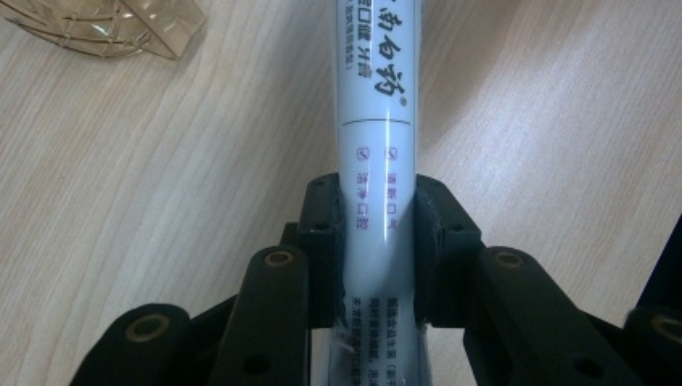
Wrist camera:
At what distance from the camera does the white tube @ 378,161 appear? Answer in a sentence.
In camera coordinates, the white tube @ 378,161 has a depth of 7.4 centimetres.
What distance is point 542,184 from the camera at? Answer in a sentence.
From where the picture was taken, point 542,184 is about 16.8 centimetres away.
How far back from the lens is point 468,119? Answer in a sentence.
The camera depth at point 468,119 is 17.0 centimetres.
